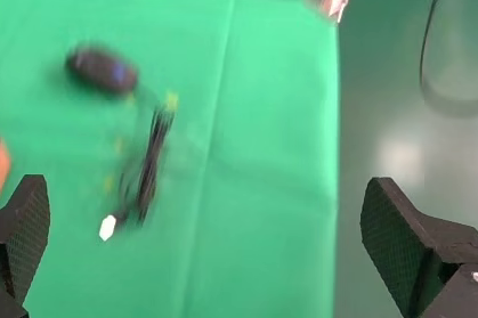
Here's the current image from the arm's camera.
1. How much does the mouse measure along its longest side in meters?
About 0.102 meters.
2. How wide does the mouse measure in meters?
About 0.056 meters, judging by the image.
